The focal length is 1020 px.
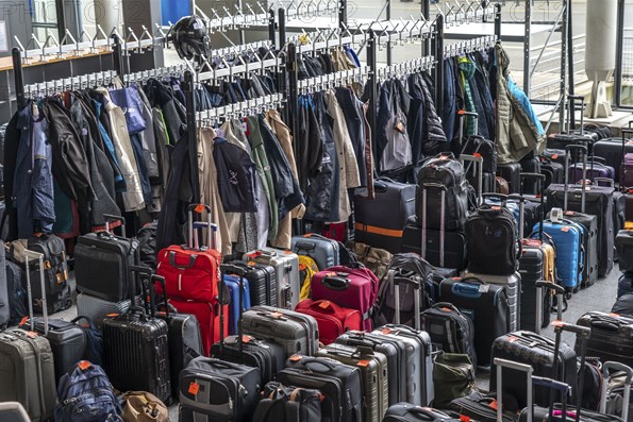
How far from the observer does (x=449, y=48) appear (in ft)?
27.5

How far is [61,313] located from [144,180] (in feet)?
3.68

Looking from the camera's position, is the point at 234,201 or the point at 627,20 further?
the point at 627,20

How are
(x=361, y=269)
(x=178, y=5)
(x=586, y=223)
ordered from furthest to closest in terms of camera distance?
(x=178, y=5) → (x=586, y=223) → (x=361, y=269)

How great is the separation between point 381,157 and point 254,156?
149 centimetres

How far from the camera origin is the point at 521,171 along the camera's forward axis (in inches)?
340

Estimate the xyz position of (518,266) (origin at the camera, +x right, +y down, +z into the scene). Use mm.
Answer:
(1238, 339, 6239)

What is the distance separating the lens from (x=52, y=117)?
675 cm

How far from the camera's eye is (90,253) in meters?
5.86

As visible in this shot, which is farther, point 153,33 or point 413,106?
point 153,33

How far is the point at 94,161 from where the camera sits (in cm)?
694

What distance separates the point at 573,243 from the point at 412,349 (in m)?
2.27

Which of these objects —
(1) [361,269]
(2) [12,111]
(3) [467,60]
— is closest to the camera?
(1) [361,269]

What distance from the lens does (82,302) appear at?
5933 mm

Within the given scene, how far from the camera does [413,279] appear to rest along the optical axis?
5.67 meters

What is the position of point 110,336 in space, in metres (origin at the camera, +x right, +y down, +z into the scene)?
(-1.10, 0.67, 5.41)

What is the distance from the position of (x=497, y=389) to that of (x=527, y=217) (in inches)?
122

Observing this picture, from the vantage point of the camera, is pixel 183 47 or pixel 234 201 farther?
pixel 183 47

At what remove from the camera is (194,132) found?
20.1 feet

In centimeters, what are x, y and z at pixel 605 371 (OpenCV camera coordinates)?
(118, 65, 414)

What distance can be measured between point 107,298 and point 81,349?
0.52 meters

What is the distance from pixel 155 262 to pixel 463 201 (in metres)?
2.02

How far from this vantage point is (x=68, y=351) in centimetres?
525
